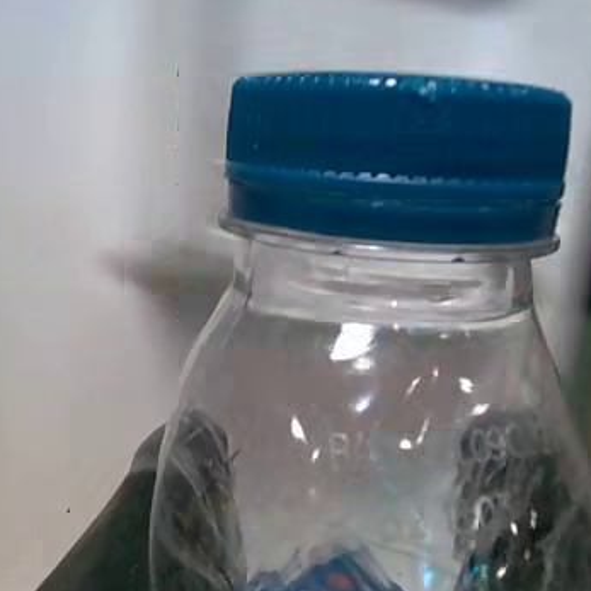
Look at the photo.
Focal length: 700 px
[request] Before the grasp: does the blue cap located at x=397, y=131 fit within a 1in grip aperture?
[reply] Yes
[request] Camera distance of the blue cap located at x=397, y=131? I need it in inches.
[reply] 2.3in
